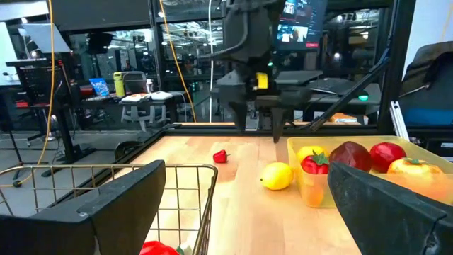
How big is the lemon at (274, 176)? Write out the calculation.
Actual size ≈ 6.1 cm
Edge pixels: (262, 176), (292, 176)
Size in pixels = 292 - 262 = 30 px
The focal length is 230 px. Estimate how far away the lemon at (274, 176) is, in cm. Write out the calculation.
Depth = focal length · actual size / size in pixels = 230 · 6.1 / 30 = 46.8 cm
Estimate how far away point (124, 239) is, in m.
0.071
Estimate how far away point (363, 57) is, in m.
2.973
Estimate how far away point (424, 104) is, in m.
1.134
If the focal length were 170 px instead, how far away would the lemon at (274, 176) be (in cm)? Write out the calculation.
Depth = focal length · actual size / size in pixels = 170 · 6.1 / 30 = 34.6 cm
